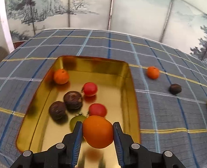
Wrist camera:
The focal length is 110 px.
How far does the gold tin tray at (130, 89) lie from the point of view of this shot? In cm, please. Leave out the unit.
22.3
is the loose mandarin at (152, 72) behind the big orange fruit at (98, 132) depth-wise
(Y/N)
Y
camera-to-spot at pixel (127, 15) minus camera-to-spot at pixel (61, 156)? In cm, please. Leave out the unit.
74.2
